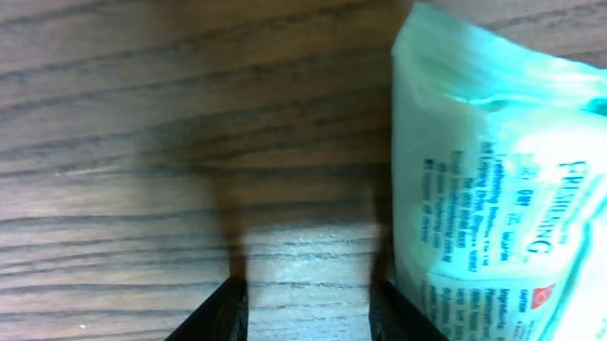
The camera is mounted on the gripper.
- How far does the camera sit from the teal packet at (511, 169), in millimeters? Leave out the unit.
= 68
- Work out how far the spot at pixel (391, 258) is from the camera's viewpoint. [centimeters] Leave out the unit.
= 9.3
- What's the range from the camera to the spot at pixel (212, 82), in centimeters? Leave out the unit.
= 7.3
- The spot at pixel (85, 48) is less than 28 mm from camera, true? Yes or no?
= no
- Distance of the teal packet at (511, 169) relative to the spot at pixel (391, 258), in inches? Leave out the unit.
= 1.5
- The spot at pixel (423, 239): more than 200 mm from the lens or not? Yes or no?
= no
